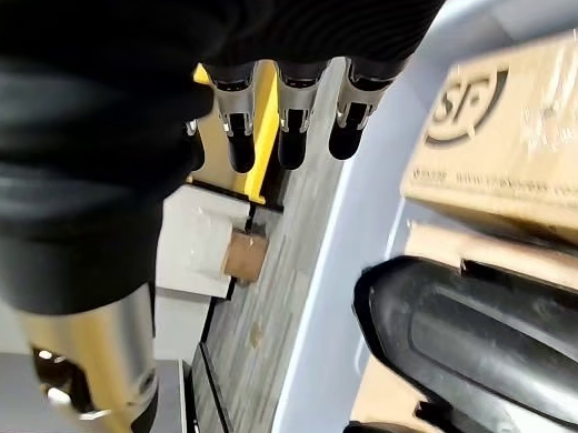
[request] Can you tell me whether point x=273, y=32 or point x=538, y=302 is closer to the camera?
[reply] Point x=273, y=32.
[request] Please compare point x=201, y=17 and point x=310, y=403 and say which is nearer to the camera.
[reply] Point x=201, y=17.
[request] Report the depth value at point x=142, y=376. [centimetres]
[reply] 7.6 cm.
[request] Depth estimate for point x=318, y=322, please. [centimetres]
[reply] 42.9 cm.
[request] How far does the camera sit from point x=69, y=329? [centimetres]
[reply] 6.1 cm.
